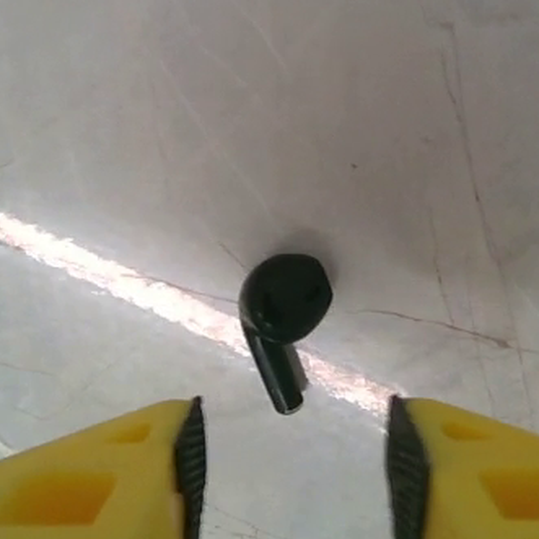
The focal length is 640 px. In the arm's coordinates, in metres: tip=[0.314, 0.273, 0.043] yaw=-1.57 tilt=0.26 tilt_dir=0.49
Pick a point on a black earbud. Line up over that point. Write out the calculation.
Black earbud: at (287, 293)
Going straight down, the gripper lands at: (314, 337)
Gap right in the picture: about -0.004 m
Gap up in the picture: about 0.012 m
Picture right, in the arm's axes = (cos(yaw), sin(yaw)) = (cos(-1.57), sin(-1.57)) = (0.001, -1.000)
Picture up, in the arm's axes = (-sin(yaw), cos(yaw)) = (1.000, 0.001)
Move = gap right * picture right + gap up * picture up = -0.004 * (0.001, -1.000) + 0.012 * (1.000, 0.001) = (0.012, 0.004) m
Target = tip + move = (0.314, 0.273) + (0.012, 0.004) = (0.326, 0.277) m
Length of the move = sqrt(0.012^2 + 0.004^2) = 0.013 m
Lined up already (within 0.02 m)? 0.013 < 0.02, so yes
